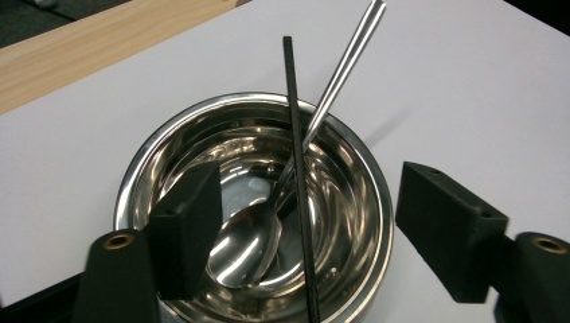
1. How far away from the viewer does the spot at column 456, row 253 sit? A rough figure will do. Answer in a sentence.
The spot at column 456, row 253 appears at a camera distance of 0.07 m.
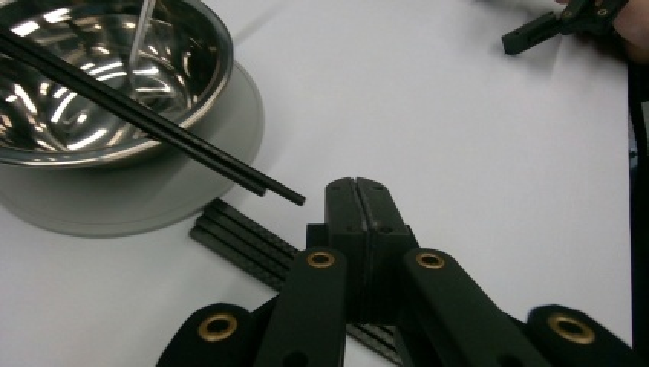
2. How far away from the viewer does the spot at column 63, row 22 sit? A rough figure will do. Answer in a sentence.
The spot at column 63, row 22 appears at a camera distance of 0.19 m.
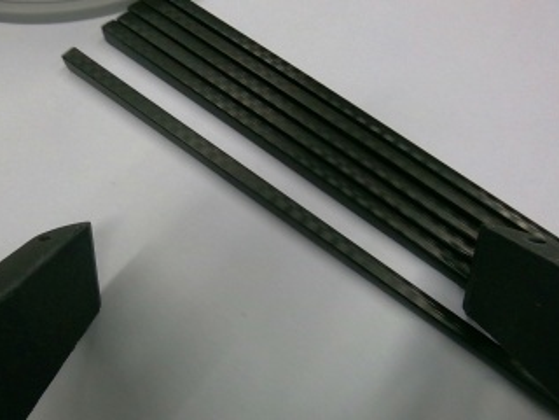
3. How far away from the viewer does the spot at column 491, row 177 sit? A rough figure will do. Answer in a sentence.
The spot at column 491, row 177 appears at a camera distance of 0.12 m.
